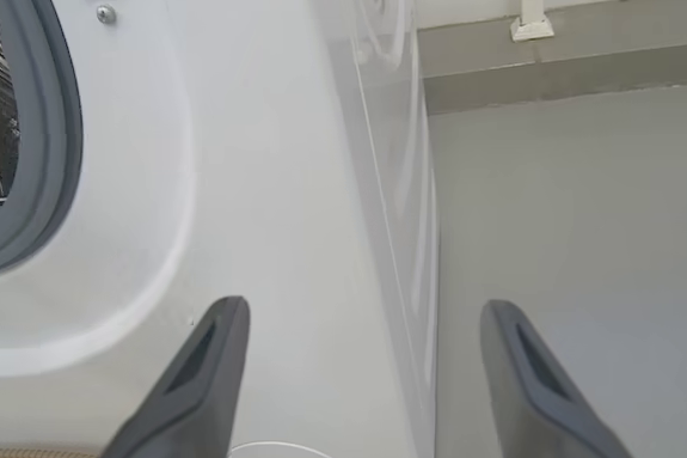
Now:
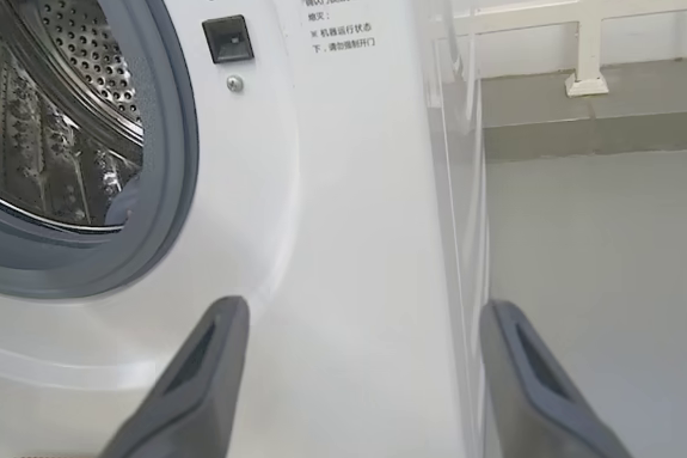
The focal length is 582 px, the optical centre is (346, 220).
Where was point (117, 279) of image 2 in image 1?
[15, 250]
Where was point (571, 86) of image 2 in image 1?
[516, 31]
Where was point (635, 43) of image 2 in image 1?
out of view
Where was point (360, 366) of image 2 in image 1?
[285, 328]
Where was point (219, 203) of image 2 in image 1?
[112, 158]
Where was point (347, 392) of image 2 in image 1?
[275, 357]
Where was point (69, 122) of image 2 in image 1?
out of view
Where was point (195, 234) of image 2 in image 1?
[92, 196]
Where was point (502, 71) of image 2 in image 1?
[444, 19]
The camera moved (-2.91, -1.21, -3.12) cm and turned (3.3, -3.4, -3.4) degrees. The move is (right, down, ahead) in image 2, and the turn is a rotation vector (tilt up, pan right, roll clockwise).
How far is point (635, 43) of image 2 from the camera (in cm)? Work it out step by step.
Same point in image 1: out of view, so can't triangulate
Depth by eye ≈ 106.4 cm
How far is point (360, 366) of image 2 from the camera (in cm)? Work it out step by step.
Same point in image 1: (285, 328)
Lens distortion: small
With the camera's turn undone = (285, 328) rotated by (-3.3, 3.4, 3.4) degrees = (312, 360)
Disparity in x = 312 − 360 = -48 px
Pixels from centre = 312 − 346 = -34 px
Depth = (focal length × move right − pixels from centre × move ahead) ÷ disparity = (582 × (-2.91) − (-34) × (-3.12)) ÷ (-48) = (-1693.62 − 106.08) ÷ (-48) = -1799.7 ÷ (-48) = 37.5 cm
